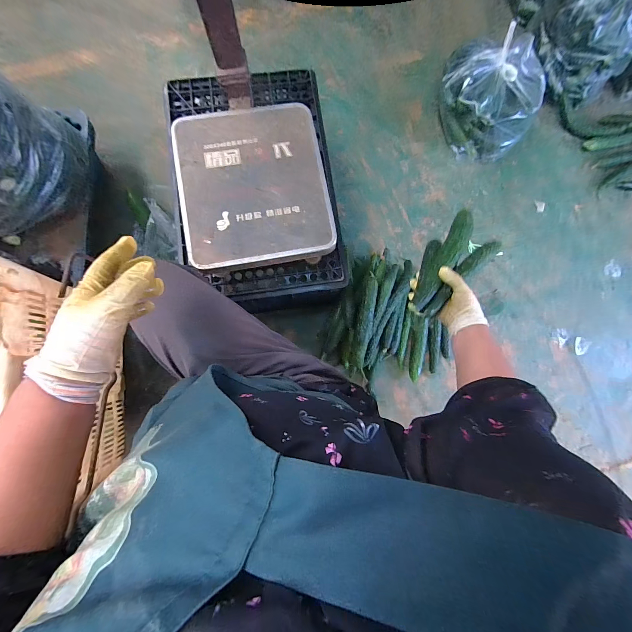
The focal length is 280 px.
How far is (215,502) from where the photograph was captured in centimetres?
17.6

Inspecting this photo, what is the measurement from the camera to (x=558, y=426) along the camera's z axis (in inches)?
34.51

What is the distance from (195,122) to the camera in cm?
58.8

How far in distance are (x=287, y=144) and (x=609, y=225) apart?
1.17 meters

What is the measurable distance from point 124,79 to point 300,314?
99.8cm

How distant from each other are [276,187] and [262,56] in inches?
31.60

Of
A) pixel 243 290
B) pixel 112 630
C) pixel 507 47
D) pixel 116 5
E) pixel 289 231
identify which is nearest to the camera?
pixel 112 630

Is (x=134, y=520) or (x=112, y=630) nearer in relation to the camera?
(x=112, y=630)

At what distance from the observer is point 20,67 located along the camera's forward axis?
36.05 inches

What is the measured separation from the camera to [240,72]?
0.59 meters

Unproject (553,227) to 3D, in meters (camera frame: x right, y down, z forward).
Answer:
(0.840, -0.314, 0.988)

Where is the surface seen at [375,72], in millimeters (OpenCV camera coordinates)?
(218, -890, 1021)

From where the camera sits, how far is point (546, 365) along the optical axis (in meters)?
0.89

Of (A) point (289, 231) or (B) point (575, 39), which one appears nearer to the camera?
(A) point (289, 231)

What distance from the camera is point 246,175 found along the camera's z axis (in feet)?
1.90

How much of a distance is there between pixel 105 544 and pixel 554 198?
1.40 meters

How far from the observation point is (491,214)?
3.165ft

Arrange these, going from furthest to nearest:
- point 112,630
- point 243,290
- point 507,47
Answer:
point 507,47, point 243,290, point 112,630

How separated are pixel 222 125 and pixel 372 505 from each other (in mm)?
712

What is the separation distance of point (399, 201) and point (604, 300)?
759 millimetres

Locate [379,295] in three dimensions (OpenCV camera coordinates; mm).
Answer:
(167, -54, 743)

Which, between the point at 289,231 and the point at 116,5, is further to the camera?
the point at 116,5

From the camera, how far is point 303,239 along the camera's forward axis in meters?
0.57
